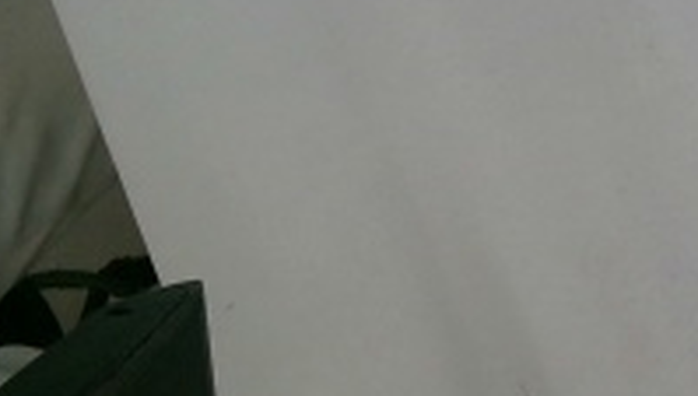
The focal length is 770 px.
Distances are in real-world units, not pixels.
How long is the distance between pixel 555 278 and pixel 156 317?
197mm

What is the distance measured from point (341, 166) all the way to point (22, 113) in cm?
26.7

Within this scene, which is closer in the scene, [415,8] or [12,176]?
[415,8]

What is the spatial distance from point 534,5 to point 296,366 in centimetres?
16.1

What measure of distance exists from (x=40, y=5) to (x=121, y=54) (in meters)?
0.197

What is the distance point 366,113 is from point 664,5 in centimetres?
12.1

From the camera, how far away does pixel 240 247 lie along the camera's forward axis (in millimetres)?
285

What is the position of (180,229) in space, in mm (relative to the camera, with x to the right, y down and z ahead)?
(-59, 12, 291)

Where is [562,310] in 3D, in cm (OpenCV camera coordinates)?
(7.5, 3.9, 25.8)

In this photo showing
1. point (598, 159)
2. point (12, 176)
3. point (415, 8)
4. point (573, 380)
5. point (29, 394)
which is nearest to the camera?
point (29, 394)

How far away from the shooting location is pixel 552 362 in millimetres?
253

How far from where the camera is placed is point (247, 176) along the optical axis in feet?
0.956

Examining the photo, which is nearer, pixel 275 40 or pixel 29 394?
pixel 29 394

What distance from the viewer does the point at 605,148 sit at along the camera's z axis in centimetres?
27.1

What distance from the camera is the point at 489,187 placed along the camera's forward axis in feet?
0.901

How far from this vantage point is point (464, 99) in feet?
0.936

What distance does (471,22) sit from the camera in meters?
0.293

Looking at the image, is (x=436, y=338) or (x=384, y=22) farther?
(x=384, y=22)

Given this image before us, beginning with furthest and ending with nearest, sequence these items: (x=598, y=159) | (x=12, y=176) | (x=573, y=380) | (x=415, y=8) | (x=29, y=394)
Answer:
1. (x=12, y=176)
2. (x=415, y=8)
3. (x=598, y=159)
4. (x=573, y=380)
5. (x=29, y=394)

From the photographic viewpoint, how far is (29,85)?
1.567ft

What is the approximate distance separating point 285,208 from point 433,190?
5.4 cm

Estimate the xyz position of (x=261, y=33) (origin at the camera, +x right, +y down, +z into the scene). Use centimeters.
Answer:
(-3.1, -6.2, 30.7)

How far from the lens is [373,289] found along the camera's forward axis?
0.272 m
